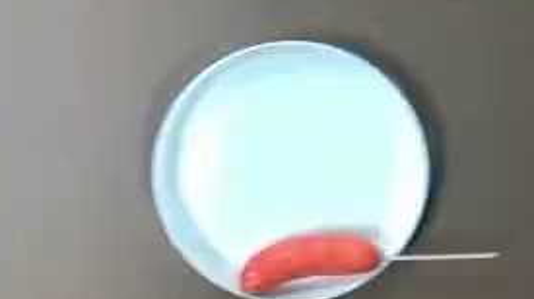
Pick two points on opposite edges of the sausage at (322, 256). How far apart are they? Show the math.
Physical span ≈ 9.2 cm
Edges: (242, 273), (375, 245)
Span in the image = √((375 − 242)² + (273 − 245)²) = 136 px
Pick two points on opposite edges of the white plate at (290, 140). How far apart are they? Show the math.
Physical span ≈ 18.9 cm
Edges: (152, 172), (430, 172)
Span in the image = 430 − 152 = 278 px
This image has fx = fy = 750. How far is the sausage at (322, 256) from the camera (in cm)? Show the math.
Distance from the camera = focal length × physical span / span in the image = 750 × 9.2 / 136 = 50.7 cm
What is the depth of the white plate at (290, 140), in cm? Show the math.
Distance from the camera = focal length × physical span / span in the image = 750 × 18.9 / 278 = 51.0 cm
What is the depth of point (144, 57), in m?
0.52
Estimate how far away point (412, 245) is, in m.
0.53
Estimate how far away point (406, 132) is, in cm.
50.7
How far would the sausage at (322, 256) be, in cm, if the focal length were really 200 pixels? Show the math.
Distance from the camera = focal length × physical span / span in the image = 200 × 9.2 / 136 = 13.5 cm
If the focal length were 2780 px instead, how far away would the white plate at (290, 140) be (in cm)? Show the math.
Distance from the camera = focal length × physical span / span in the image = 2780 × 18.9 / 278 = 189.0 cm
